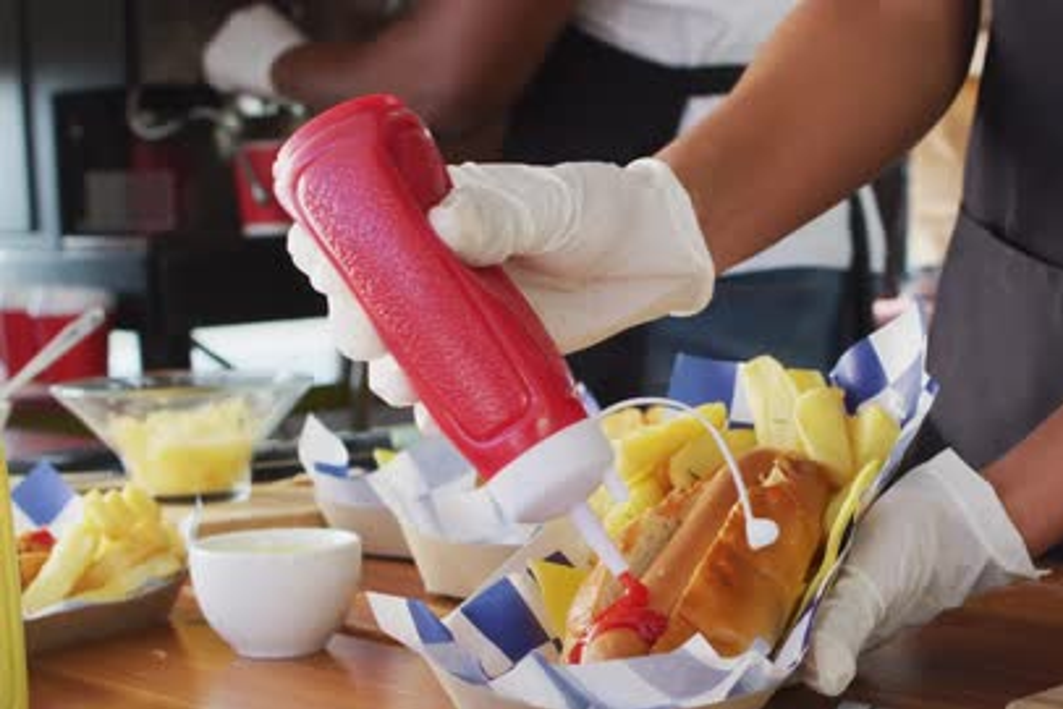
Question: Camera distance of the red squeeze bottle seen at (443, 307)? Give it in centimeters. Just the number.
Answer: 100.4

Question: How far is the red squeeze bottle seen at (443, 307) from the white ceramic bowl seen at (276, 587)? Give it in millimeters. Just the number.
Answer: 227

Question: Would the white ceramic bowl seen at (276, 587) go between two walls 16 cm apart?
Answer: Yes

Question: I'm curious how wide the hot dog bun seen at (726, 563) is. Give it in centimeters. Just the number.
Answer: 6.6

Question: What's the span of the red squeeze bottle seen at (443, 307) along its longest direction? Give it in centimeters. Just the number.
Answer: 18.1

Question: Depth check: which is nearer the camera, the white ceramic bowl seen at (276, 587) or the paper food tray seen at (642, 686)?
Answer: paper food tray

